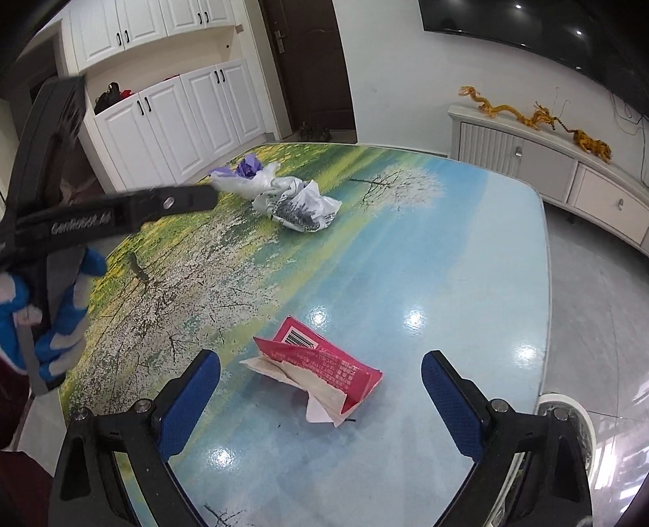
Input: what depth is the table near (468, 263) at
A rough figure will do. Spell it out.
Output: nineteen centimetres
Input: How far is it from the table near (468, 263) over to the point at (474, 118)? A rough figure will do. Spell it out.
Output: ninety-eight centimetres
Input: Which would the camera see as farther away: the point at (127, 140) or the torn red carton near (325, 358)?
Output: the point at (127, 140)
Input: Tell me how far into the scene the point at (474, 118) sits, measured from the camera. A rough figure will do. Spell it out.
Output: seventy-eight centimetres
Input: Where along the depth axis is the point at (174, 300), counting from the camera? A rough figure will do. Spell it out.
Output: twenty-two centimetres
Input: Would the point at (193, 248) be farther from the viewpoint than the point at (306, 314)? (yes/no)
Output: yes
